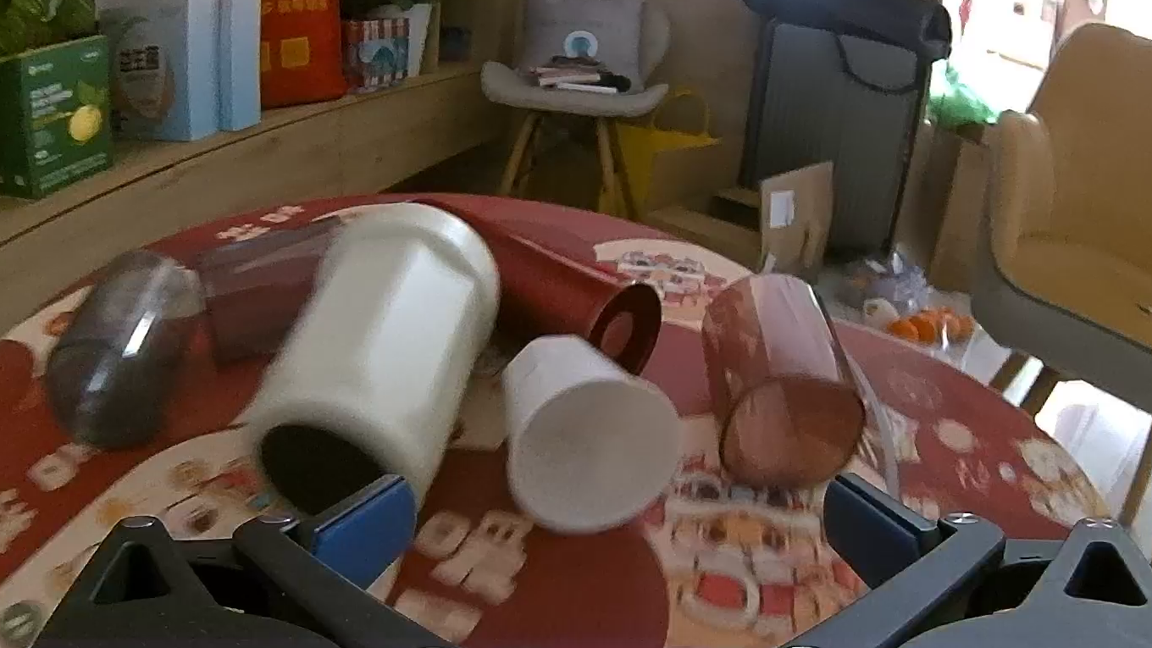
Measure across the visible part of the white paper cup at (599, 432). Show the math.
Physical span ≈ 6.5 cm
Edge pixels: (508, 437), (680, 428)
Span in the image = √((680 - 508)² + (437 - 428)²) = 172 px
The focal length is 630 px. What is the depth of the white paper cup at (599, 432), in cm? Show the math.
Depth = focal length × physical span / span in the image = 630 × 6.5 / 172 = 23.8 cm
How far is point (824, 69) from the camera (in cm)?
151.6
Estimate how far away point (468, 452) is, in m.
0.272
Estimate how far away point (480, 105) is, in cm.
177.4
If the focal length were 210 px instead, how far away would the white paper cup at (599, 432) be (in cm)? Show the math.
Depth = focal length × physical span / span in the image = 210 × 6.5 / 172 = 7.9 cm
